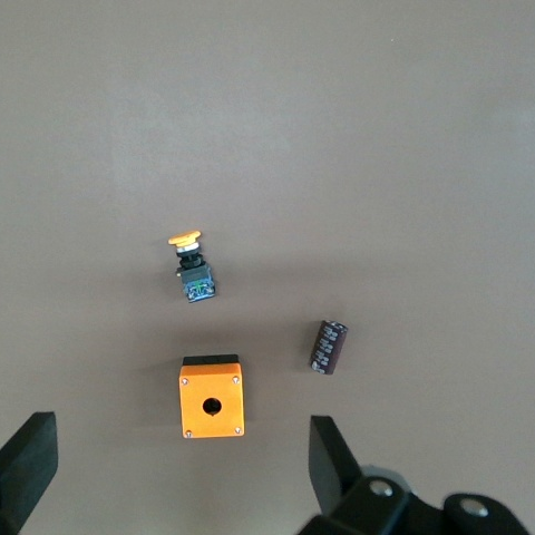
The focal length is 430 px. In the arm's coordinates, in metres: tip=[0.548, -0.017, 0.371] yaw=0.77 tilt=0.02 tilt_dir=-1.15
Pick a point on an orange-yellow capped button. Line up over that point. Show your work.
Orange-yellow capped button: pixel (192, 269)
Spot straight below the gripper: (205, 280)
Offset right in the picture ≈ -0.015 m
Offset up in the picture ≈ 0.013 m
Picture right, in the arm's axes = (cos(yaw), sin(yaw)) = (cos(0.77), sin(0.77)) = (0.718, 0.696)
Picture up, in the arm's axes = (-sin(yaw), cos(yaw)) = (-0.696, 0.718)
Move = offset right * picture right + offset up * picture up = -0.015 * (0.718, 0.696) + 0.013 * (-0.696, 0.718) = (-0.020, -0.001) m
Target = tip + move = (0.548, -0.017) + (-0.020, -0.001) = (0.528, -0.018) m
Distance to move = sqrt((-0.020)^2 + (-0.001)^2) = 0.02002 m
Lined up before the move (within 0.02 m)? 0.02002 >= 0.02, so no
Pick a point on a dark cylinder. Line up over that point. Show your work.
Dark cylinder: pixel (330, 347)
Spot straight below the gripper: (205, 280)
Offset right in the picture ≈ 0.150 m
Offset up in the picture ≈ -0.084 m
Picture right, in the arm's axes = (cos(yaw), sin(yaw)) = (cos(0.77), sin(0.77)) = (0.718, 0.696)
Picture up, in the arm's axes = (-sin(yaw), cos(yaw)) = (-0.696, 0.718)
Move = offset right * picture right + offset up * picture up = 0.150 * (0.718, 0.696) + (-0.084) * (-0.696, 0.718) = (0.166, 0.044) m
Target = tip + move = (0.548, -0.017) + (0.166, 0.044) = (0.714, 0.027) m
Distance to move = sqrt(0.166^2 + 0.044^2) = 0.172 m
Lined up before the move (within 0.02 m)? 0.172 >= 0.02, so no
